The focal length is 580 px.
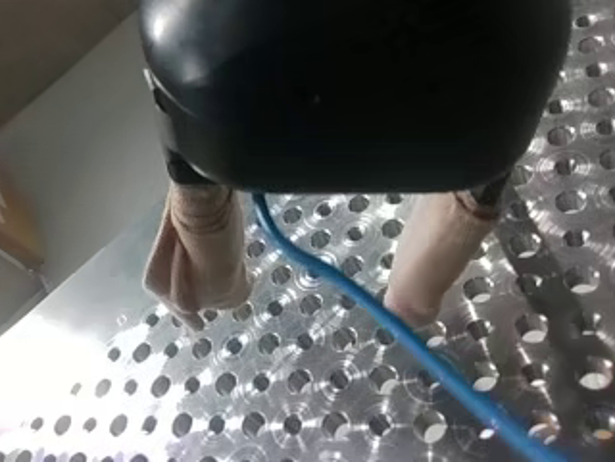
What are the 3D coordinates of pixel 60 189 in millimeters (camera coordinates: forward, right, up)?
(1674, -713, 119)

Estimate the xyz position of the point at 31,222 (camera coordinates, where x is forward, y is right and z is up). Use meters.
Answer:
(1.583, -0.755, 0.024)

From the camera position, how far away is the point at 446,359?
0.564 ft

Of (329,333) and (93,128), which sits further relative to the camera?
(93,128)

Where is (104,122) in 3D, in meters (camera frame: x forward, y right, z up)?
(1.806, -0.628, 0.336)

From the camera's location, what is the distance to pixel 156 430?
20.1cm

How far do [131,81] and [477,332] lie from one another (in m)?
1.900

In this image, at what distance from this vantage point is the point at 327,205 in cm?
23.1

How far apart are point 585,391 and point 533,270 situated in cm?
3.9

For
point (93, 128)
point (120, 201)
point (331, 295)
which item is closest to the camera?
point (331, 295)

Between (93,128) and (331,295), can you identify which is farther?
(93,128)

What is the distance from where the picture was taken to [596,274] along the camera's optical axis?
169 millimetres

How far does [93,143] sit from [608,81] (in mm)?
1736

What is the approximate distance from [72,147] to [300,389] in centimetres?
179.4

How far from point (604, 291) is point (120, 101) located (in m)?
1.867

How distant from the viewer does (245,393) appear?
0.194m

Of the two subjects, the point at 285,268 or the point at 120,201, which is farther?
the point at 120,201

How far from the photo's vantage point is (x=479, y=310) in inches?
6.98

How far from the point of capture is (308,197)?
238mm

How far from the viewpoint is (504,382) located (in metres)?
0.161

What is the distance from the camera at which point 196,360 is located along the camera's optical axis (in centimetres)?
21.2

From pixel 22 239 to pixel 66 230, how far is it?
13.5 cm

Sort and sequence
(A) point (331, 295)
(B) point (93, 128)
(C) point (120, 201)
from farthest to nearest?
(B) point (93, 128)
(C) point (120, 201)
(A) point (331, 295)
